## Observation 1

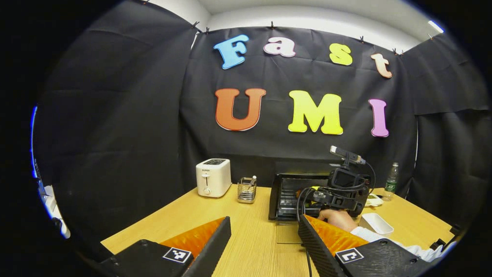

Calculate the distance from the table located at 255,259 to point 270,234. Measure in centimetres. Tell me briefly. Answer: About 11.9 cm apart.
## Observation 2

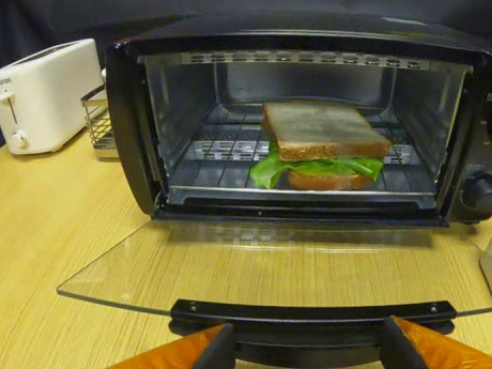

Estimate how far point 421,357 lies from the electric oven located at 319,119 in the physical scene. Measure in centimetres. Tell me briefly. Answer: 26.0 cm
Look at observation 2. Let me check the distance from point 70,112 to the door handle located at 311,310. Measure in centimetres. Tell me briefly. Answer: Straight line: 51.9 cm.
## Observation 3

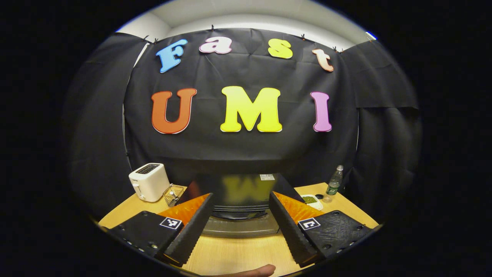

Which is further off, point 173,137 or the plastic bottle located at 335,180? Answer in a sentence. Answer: Point 173,137 is farther.
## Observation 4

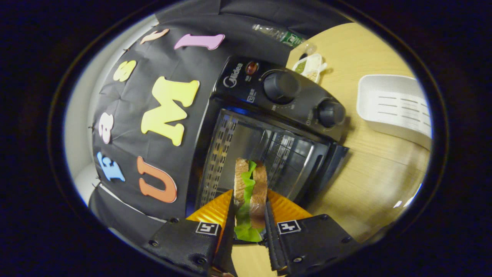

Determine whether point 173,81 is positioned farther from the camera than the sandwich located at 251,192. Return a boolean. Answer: True
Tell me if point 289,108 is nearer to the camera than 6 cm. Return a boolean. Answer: False
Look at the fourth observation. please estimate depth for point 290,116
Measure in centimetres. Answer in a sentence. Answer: The depth is 12.4 cm.
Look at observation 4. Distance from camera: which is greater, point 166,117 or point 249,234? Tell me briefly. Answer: Point 166,117, by depth.
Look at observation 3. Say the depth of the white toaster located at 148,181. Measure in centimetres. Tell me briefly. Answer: 37.9 cm, roughly.
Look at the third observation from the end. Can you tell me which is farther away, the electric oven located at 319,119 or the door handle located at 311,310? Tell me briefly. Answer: The electric oven, I'd say.
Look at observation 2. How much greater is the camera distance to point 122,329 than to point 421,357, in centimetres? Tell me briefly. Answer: Around 13.1 cm, I think.
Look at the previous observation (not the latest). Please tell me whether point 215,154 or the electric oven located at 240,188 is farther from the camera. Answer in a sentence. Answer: I'd go with point 215,154.
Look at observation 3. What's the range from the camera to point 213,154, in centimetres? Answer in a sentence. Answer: The camera is 63.0 cm from point 213,154.
